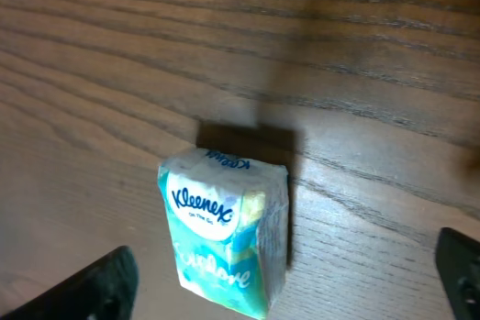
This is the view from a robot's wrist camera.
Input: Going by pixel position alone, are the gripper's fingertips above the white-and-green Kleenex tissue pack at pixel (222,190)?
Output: No.
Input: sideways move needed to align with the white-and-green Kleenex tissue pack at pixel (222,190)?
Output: Left 0.8 in.
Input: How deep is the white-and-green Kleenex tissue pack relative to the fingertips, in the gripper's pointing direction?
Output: Roughly 0.9 in.
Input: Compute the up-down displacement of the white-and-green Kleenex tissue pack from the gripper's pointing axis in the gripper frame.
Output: Up 0.5 in.
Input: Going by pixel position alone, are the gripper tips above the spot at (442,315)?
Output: Yes.
